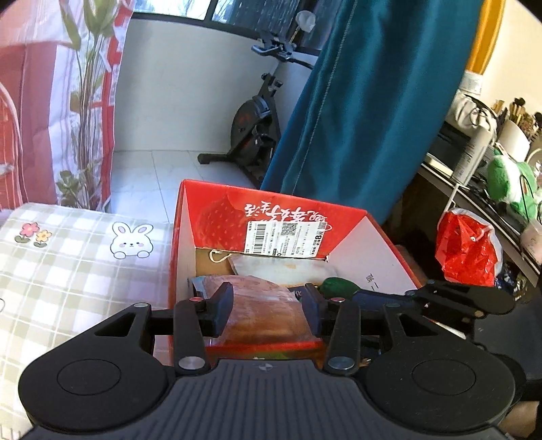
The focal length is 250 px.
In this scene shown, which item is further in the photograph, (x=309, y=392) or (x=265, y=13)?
(x=265, y=13)

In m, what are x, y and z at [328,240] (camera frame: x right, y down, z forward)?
(0.106, 0.022, 0.428)

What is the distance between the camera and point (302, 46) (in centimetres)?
169.9

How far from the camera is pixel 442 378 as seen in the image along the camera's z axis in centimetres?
4.3

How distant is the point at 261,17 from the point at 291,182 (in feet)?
6.29

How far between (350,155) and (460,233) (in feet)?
0.82

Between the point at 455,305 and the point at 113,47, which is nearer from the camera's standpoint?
the point at 455,305

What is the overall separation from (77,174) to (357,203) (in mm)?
749

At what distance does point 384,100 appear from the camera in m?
0.36

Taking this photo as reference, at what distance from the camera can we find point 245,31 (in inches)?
58.21

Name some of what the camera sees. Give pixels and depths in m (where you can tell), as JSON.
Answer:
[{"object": "red box", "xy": [217, 210], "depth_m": 0.347}, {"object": "checked cloth", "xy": [68, 257], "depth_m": 0.292}, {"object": "orange-brown pack", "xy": [264, 305]}]

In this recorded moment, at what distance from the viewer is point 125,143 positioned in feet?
5.31

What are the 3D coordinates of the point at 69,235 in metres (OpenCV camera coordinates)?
(-0.322, 0.012, 0.323)

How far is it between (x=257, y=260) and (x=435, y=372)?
0.36 meters

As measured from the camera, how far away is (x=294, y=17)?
62.34 inches

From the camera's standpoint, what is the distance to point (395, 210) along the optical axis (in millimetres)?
784

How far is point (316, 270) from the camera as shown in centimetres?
41.5

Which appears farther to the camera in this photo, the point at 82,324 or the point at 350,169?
the point at 350,169
